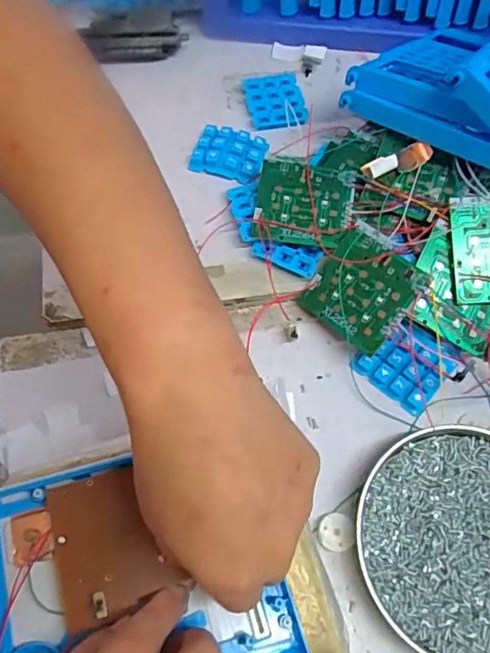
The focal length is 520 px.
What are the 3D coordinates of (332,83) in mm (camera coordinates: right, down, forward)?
(84, -232, 502)

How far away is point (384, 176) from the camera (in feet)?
1.290

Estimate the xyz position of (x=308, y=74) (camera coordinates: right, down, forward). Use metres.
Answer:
(0.061, -0.240, 0.501)

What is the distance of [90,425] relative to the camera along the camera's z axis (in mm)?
351

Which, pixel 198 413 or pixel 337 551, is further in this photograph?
pixel 337 551

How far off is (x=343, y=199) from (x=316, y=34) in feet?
0.699

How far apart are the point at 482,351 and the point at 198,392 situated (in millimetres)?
240

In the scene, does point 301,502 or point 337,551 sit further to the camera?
point 337,551

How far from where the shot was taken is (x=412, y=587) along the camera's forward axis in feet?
1.002

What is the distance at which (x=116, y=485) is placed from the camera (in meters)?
0.294

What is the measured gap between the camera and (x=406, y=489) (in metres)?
0.335

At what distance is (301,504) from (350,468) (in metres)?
0.132

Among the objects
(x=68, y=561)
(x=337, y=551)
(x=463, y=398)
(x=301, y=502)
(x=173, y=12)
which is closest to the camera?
(x=301, y=502)

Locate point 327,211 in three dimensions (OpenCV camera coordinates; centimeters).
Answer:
(6.3, -8.7, 39.8)

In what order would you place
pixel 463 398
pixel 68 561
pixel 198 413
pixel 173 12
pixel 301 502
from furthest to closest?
pixel 173 12 → pixel 463 398 → pixel 68 561 → pixel 301 502 → pixel 198 413

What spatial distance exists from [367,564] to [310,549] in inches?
1.57

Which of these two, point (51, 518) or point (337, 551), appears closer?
point (51, 518)

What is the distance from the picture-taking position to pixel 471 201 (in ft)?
1.199

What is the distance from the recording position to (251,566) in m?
0.214

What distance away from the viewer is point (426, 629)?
0.293 metres

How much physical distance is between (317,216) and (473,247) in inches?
4.48

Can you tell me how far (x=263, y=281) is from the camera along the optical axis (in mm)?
394

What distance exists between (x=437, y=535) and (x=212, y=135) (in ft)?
1.152
